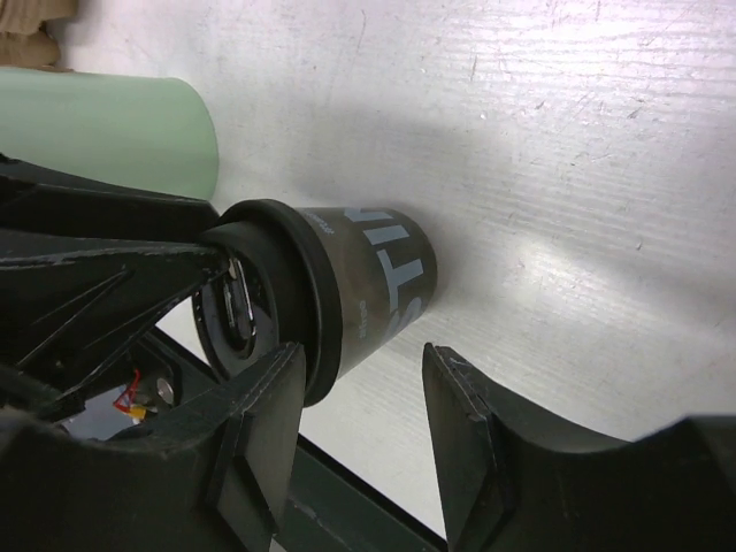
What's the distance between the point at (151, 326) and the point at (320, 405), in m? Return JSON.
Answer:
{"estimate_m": 0.185}
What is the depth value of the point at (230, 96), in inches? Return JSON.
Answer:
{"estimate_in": 12.3}
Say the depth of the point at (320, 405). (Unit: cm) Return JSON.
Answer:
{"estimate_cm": 33.8}
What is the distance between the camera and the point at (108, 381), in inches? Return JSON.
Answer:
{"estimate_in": 19.1}
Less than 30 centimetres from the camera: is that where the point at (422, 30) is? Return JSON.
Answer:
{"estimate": true}
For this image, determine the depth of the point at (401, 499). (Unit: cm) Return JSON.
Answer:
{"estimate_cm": 31.1}
